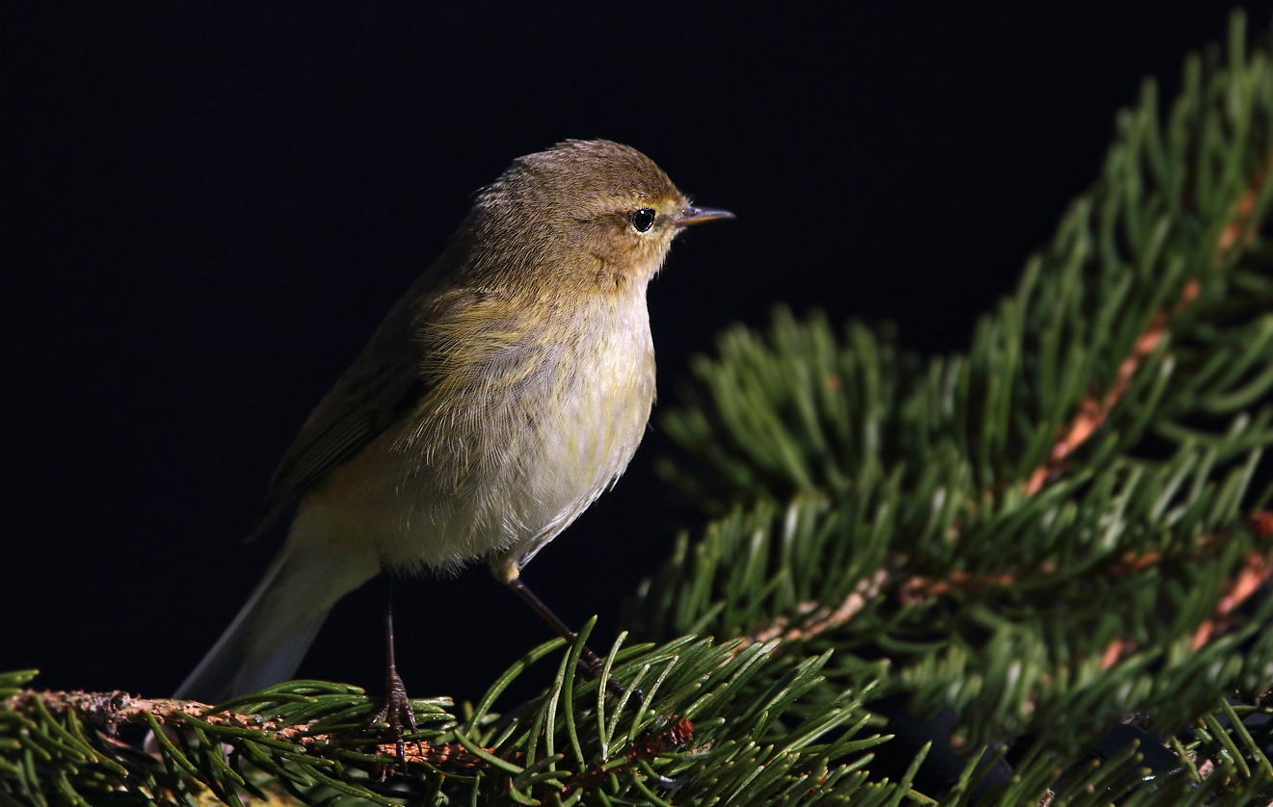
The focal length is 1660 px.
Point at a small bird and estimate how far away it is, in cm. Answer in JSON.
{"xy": [471, 410], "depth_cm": 21.3}
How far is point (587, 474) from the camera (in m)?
0.215
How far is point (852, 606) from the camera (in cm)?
19.0
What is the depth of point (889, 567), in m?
0.193
